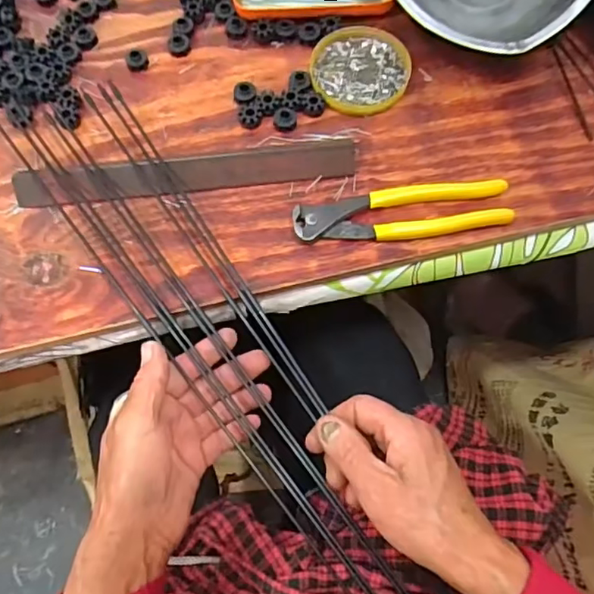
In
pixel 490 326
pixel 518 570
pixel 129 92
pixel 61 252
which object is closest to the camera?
pixel 518 570

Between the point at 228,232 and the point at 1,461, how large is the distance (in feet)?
3.19

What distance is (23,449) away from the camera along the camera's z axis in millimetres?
1150

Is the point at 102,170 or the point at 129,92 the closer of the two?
the point at 102,170

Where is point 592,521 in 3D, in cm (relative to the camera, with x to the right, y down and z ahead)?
(37.0, 28.1, 70.3)

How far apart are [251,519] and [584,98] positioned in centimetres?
46.0

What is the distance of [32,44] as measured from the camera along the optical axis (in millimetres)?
499

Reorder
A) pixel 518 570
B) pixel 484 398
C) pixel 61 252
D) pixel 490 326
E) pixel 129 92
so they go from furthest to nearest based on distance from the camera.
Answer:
pixel 490 326 → pixel 484 398 → pixel 129 92 → pixel 61 252 → pixel 518 570

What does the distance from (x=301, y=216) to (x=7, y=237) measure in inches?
9.05

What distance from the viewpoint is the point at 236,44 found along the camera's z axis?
506 millimetres

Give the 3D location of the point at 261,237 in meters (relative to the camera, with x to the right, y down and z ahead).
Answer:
(-0.028, -0.046, 0.434)

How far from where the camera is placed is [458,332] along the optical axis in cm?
118.9

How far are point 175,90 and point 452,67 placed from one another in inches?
9.60

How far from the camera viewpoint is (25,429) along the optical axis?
116.0 cm

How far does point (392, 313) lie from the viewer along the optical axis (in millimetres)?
1159

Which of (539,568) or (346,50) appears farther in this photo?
(346,50)

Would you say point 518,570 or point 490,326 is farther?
point 490,326

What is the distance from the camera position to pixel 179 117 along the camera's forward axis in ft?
1.56

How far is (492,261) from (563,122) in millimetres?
134

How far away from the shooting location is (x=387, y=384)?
551mm

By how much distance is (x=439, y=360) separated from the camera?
46.05 inches

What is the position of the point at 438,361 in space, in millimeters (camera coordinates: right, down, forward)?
(295, 133, 1170)

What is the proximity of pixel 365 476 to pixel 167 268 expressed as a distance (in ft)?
0.67
